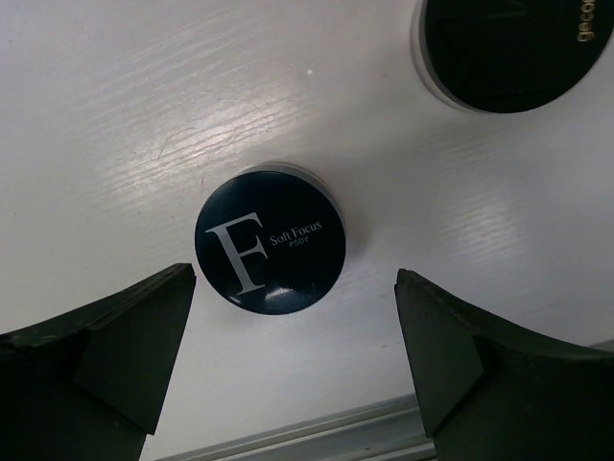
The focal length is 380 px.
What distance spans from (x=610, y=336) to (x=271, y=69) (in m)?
0.207

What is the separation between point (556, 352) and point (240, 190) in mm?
117

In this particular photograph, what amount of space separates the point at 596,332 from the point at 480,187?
98mm

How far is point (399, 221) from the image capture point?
175 mm

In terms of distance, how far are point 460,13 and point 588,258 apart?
0.127 metres

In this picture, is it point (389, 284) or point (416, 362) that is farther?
point (389, 284)

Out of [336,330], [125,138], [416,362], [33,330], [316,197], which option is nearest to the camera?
[33,330]

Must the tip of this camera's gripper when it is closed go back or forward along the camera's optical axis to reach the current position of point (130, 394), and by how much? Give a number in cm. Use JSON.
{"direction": "back", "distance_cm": 4.9}

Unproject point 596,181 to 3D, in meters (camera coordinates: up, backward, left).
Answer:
(0.023, -0.163, -0.127)

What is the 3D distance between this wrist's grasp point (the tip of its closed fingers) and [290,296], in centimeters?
1.6

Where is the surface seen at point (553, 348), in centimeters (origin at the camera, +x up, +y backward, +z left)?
(-2.2, -7.1, -4.7)

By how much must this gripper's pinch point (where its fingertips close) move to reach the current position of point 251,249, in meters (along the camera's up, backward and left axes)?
(0.010, -0.008, 0.017)

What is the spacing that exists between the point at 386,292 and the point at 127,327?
0.406ft

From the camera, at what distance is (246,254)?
0.518ft

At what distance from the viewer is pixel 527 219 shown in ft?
0.560

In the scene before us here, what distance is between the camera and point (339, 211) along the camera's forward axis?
0.519 ft

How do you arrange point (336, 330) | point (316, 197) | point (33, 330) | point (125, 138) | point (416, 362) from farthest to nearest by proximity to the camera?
point (336, 330) → point (125, 138) → point (316, 197) → point (416, 362) → point (33, 330)

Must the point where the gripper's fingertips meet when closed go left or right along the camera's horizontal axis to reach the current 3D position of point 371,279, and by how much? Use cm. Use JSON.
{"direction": "right", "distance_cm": 3.8}

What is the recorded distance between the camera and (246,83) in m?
0.162

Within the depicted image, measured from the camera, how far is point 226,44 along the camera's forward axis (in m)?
0.158

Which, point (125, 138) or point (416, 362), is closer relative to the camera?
point (416, 362)

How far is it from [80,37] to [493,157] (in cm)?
18.7

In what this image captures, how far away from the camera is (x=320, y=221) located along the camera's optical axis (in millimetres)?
152

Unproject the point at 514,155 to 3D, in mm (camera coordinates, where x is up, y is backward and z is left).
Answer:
(34, -163, -90)

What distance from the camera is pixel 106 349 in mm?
88

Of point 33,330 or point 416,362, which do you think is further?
point 416,362

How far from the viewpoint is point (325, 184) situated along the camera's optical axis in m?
0.172
